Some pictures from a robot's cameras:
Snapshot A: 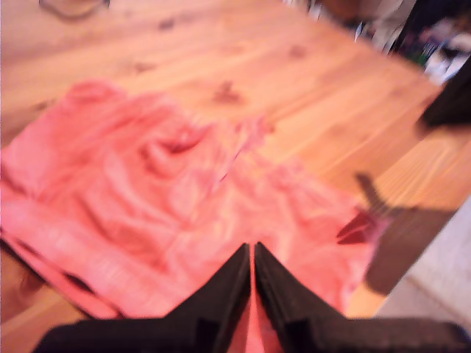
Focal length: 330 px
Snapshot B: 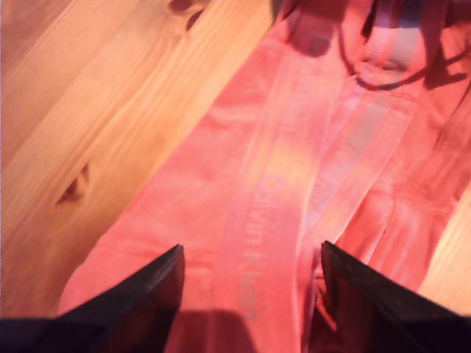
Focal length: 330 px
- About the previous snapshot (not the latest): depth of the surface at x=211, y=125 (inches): 16.2
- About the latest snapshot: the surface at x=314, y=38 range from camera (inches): 8.2
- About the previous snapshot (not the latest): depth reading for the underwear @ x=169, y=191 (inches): 13.1
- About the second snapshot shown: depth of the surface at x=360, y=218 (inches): 7.2
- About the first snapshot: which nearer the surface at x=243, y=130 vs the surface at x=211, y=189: surface at x=211, y=189
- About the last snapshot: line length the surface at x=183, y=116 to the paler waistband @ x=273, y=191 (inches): 3.0
